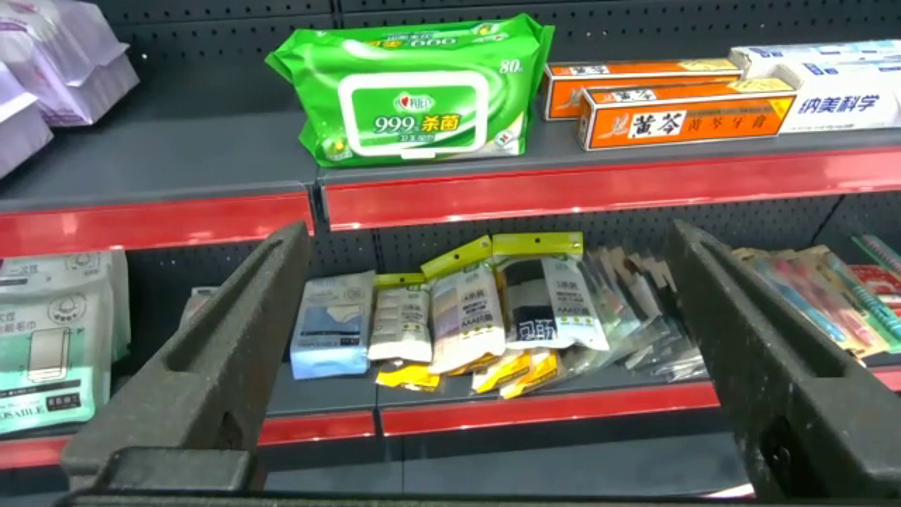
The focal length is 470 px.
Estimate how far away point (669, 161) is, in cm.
40.9
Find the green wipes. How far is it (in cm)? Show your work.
Location: (408, 89)
Edge pixels: (300, 100), (536, 83)
Size in pixels = sqrt((536 - 300)**2 + (100 - 83)**2) = 237 px
Physical size ~ 18.4 cm
Depth = focal length * physical size / size in pixels = 470 * 18.4 / 237 = 36.5 cm
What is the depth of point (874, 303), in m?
0.84
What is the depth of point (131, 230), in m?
0.40
